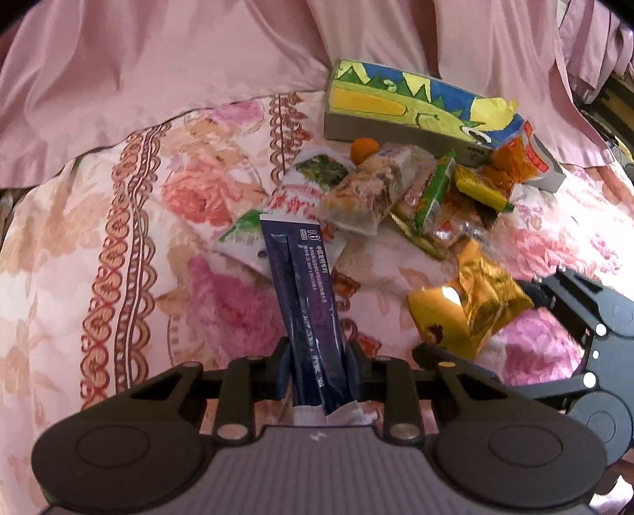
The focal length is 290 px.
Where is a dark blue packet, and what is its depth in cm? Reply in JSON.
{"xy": [302, 281], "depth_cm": 14.7}
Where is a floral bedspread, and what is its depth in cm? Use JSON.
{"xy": [115, 288], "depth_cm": 18.8}
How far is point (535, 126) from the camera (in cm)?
41.6
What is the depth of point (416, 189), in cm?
23.3
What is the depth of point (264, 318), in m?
0.194
